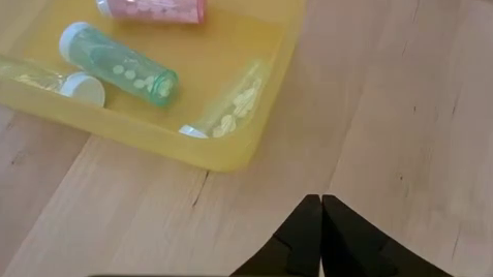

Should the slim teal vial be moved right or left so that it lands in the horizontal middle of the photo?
Right
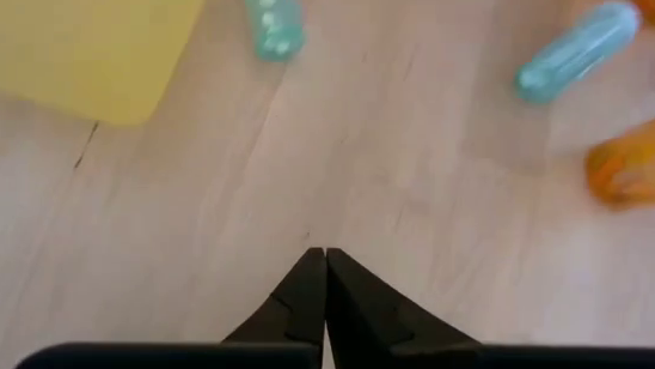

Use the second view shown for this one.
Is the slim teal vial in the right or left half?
Right
